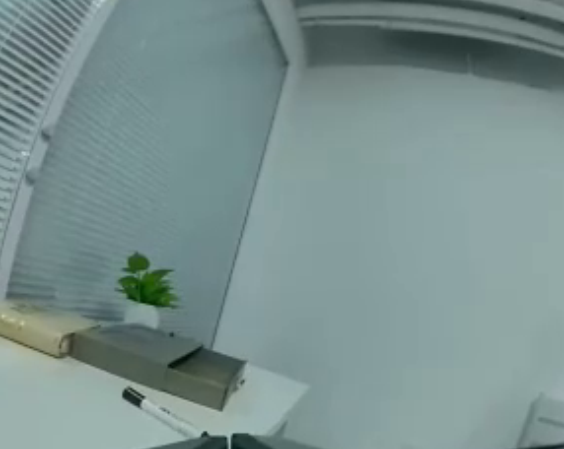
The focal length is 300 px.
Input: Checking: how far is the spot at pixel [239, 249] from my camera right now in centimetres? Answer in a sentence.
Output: The distance from the camera to the spot at pixel [239, 249] is 157.4 centimeters.
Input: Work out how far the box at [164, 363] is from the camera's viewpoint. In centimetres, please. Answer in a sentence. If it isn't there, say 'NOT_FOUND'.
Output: The depth at the box at [164, 363] is 40.2 centimeters.
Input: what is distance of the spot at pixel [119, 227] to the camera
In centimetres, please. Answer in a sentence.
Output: In this image, the depth of the spot at pixel [119, 227] is roughly 81.3 centimeters.
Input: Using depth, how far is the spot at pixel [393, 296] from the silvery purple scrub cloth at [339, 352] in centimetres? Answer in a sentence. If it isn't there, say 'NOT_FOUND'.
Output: NOT_FOUND
